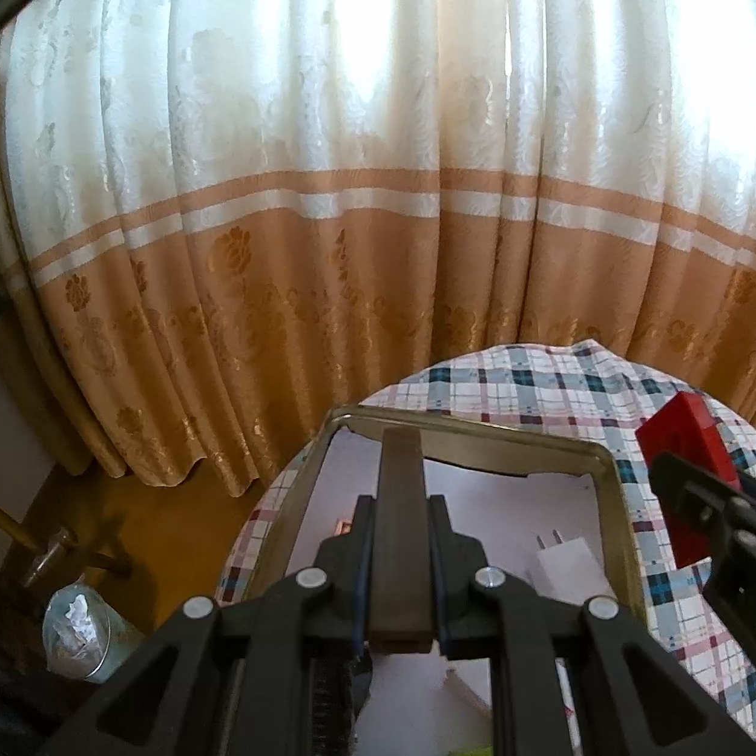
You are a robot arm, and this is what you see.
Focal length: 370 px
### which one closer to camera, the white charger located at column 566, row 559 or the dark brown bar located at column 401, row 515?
the dark brown bar

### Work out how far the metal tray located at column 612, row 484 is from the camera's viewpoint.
0.21 m

